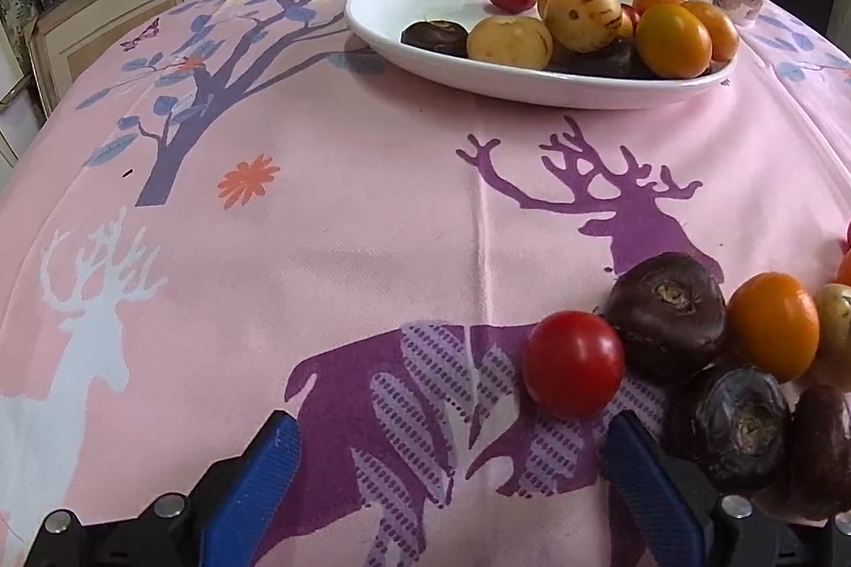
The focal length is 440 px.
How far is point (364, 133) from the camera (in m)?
0.20
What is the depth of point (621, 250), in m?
0.16
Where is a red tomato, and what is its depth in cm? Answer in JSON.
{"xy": [573, 364], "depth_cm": 11.0}
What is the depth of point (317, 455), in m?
0.12
